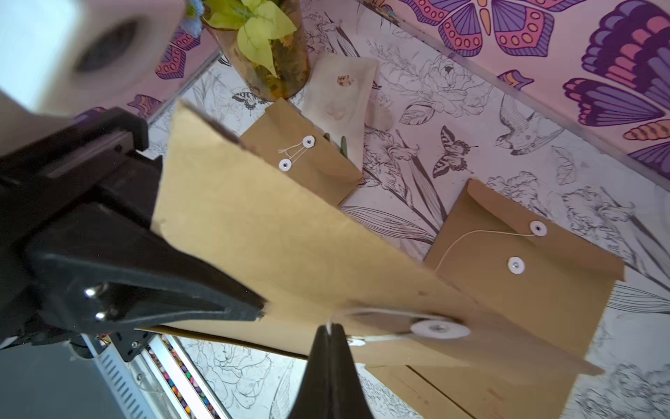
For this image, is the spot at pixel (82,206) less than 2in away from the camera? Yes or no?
no

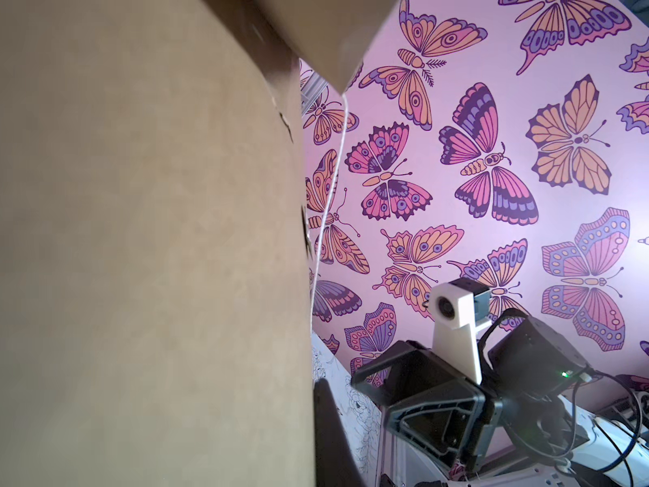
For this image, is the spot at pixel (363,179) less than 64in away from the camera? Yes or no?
yes

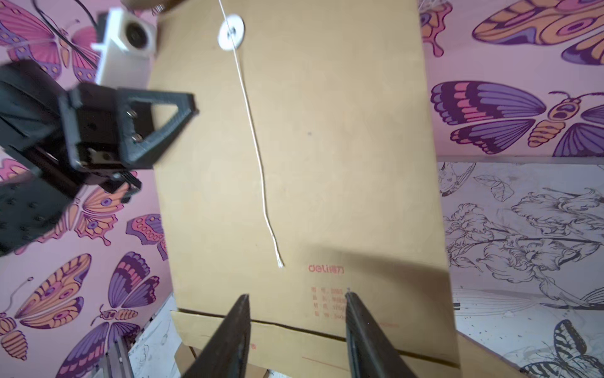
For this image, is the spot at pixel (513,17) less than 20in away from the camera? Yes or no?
yes

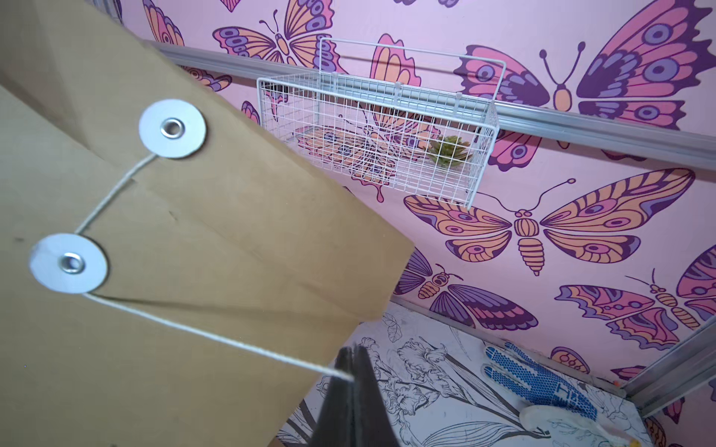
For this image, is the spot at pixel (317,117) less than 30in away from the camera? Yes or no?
yes

